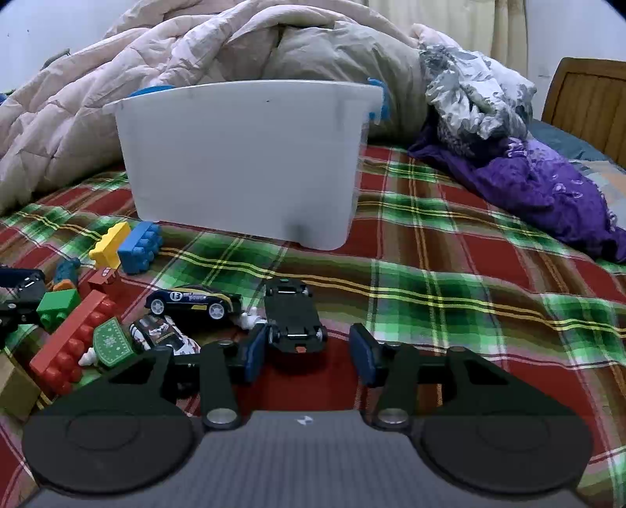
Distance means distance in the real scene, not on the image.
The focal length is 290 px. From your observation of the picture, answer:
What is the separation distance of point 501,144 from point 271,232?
406mm

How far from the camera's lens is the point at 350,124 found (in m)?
0.189

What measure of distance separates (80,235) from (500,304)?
43.6 centimetres

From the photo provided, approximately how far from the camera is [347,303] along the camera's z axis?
0.192m

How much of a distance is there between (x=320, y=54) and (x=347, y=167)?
1.340 feet

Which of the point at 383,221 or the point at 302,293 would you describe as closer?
the point at 302,293

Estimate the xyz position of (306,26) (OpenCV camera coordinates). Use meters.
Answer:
(-0.008, -0.510, 0.482)

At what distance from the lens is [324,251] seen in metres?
0.251

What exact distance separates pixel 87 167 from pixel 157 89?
0.345 m

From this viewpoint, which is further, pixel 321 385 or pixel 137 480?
pixel 321 385

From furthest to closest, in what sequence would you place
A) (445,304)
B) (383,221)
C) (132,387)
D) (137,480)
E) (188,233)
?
(383,221) > (188,233) > (445,304) > (132,387) > (137,480)

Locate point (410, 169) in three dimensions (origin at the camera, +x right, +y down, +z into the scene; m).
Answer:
(0.173, -0.158, 0.463)

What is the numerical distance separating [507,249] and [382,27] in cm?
68.6

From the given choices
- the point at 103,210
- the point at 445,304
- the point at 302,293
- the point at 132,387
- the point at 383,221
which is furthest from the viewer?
the point at 103,210

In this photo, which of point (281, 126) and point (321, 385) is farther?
point (281, 126)

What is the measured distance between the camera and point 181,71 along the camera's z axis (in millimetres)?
452

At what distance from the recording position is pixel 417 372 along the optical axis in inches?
3.01

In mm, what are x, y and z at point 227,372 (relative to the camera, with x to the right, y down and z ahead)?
(-24, 32, 77)

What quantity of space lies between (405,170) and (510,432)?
468 mm

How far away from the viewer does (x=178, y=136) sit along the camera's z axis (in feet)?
0.712

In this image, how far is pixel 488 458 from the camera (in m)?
0.037

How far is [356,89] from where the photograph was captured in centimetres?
16.8

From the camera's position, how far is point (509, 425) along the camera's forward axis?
4.4cm
